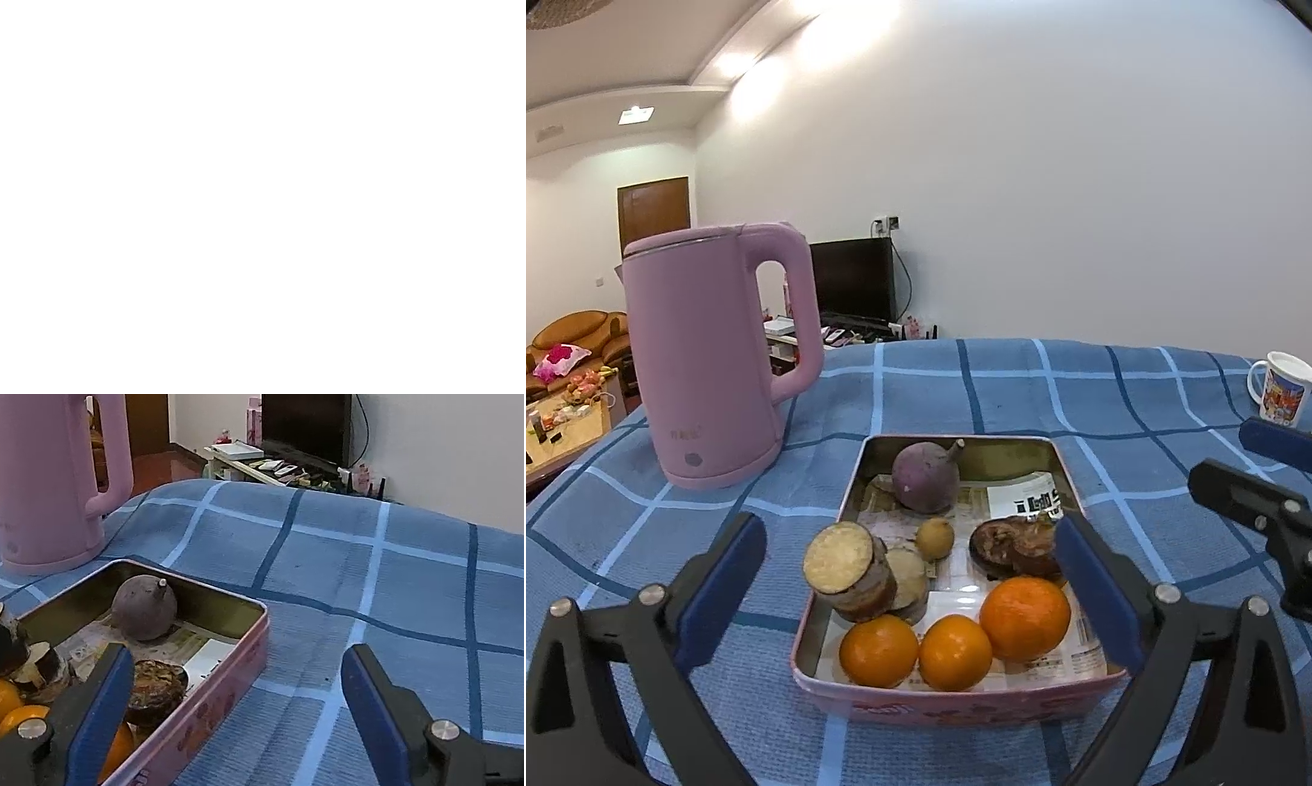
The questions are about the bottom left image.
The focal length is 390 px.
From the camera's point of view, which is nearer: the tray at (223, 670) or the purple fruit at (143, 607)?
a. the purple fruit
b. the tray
b

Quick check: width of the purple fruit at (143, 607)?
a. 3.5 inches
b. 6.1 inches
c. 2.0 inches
c

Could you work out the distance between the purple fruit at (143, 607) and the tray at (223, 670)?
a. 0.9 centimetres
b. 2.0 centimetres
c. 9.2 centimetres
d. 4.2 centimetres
c

